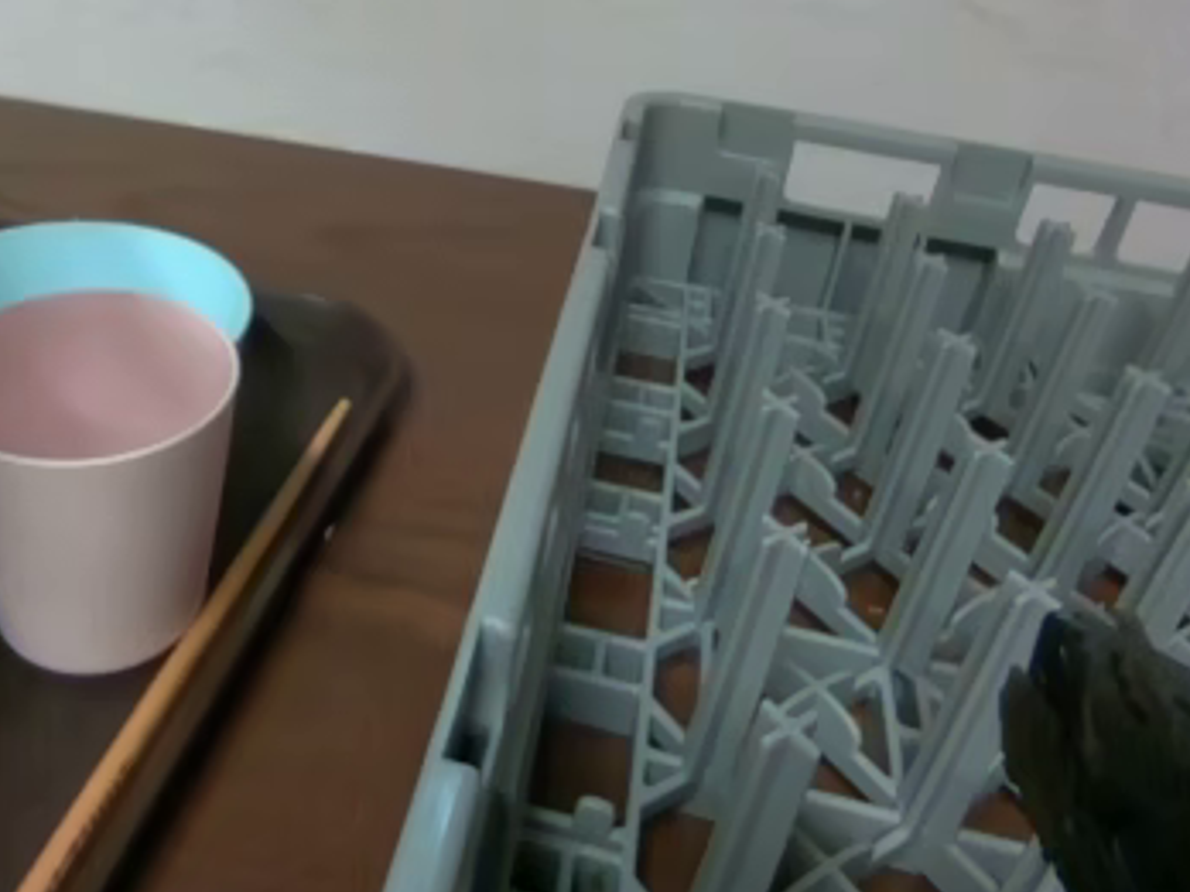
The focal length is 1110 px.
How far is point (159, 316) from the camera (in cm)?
29.6
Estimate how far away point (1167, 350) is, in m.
0.395
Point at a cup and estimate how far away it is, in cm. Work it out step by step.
Pixel: (87, 381)
Edge pixels: (82, 295), (82, 671)
Apparent size = 671 - 295 = 376 px
Real size ~ 9.9 cm
Depth = focal length * real size / apparent size = 1110 * 9.9 / 376 = 29.2 cm
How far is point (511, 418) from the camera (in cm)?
41.8
